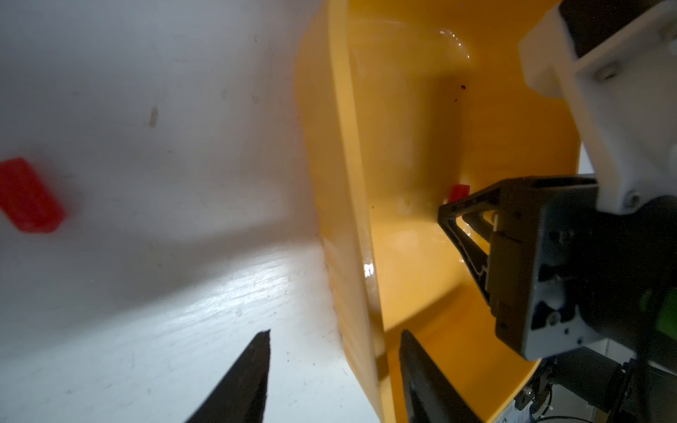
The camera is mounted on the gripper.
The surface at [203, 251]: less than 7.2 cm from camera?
No.
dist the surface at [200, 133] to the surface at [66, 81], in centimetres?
4.2 cm.
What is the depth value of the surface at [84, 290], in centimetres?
9.5 cm.
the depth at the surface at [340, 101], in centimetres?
6.9 cm.
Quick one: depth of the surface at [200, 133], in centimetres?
10.4 cm.
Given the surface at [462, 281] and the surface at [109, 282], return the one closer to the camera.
The surface at [109, 282].
